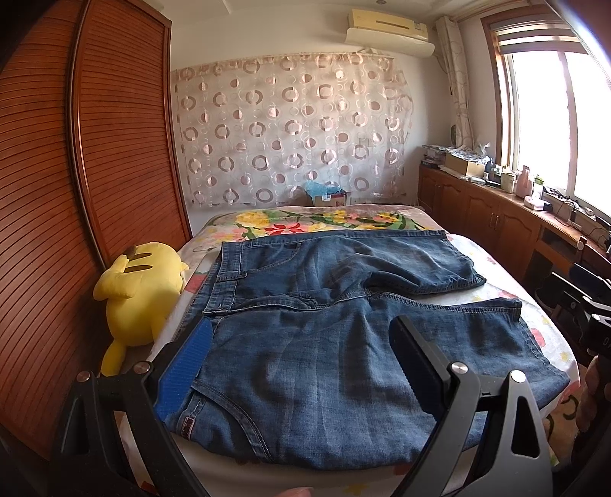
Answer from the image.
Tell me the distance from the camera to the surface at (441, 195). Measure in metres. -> 1.81
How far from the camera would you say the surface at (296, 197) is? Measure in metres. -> 2.21
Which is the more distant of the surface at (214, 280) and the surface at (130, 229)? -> surface at (130, 229)
